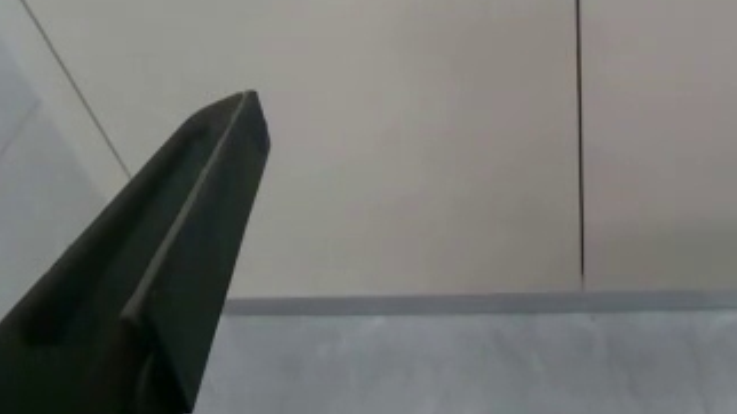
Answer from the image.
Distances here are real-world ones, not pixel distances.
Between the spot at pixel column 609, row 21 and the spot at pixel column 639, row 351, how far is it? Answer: 435 millimetres.
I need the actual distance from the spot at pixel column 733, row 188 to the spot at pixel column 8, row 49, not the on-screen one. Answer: 579 millimetres.
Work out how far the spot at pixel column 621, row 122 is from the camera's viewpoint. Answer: 553 millimetres.
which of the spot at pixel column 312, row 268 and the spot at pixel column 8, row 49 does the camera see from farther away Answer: The spot at pixel column 312, row 268.
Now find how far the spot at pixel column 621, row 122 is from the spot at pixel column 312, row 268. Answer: 336 millimetres.
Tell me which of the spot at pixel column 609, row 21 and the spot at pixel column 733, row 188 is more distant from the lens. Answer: The spot at pixel column 733, row 188.
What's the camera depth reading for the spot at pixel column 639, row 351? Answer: 789 millimetres.
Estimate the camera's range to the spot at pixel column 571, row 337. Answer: 820 millimetres.
